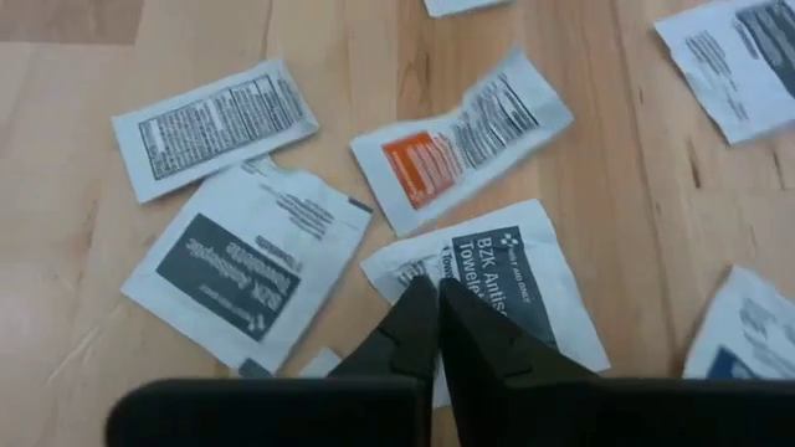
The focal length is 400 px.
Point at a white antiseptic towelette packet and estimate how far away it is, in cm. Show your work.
Position in the image: (232, 278)
Endpoints: (192, 339), (307, 174)
Span in pixels = √((307 - 192)² + (339 - 174)²) = 201 px
Actual span ≈ 5.0 cm
Depth = focal length · actual span / span in pixels = 400 · 5.0 / 201 = 10.0 cm
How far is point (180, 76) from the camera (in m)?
0.115
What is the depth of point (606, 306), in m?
0.102
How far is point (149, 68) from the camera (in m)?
0.115
